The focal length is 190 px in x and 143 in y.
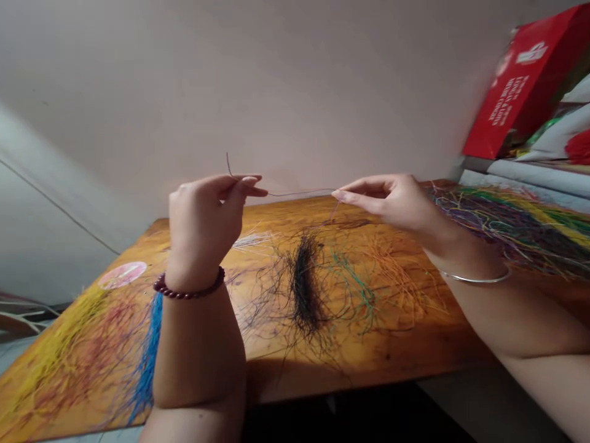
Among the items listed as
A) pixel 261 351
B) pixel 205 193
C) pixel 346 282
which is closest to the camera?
pixel 205 193

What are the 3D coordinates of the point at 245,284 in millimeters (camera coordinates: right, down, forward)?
(-110, 185, 426)

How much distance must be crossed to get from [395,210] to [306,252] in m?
0.319

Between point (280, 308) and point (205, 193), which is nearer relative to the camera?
point (205, 193)

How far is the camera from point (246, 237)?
0.582 meters

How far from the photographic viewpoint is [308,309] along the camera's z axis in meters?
0.349

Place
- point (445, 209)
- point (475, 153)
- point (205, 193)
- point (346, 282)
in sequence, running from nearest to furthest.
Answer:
point (205, 193) < point (346, 282) < point (445, 209) < point (475, 153)

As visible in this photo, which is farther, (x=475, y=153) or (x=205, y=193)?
(x=475, y=153)

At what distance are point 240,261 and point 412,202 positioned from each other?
432 mm

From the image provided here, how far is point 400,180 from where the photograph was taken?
0.208 m

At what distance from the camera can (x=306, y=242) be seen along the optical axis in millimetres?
518

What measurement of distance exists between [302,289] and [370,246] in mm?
218

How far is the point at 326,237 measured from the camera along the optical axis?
54.4 cm

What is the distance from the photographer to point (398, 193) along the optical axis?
0.208m

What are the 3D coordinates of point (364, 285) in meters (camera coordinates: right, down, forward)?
(0.138, 0.169, 0.382)

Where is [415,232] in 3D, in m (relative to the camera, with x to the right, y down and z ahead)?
(0.123, 0.014, 0.197)

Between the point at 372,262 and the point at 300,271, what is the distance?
0.163 metres

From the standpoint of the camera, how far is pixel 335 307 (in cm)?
34.9

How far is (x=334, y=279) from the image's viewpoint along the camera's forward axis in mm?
406

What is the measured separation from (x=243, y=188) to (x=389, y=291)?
357 mm

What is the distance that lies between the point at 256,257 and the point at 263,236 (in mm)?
98

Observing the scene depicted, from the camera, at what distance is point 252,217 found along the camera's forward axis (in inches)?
27.40
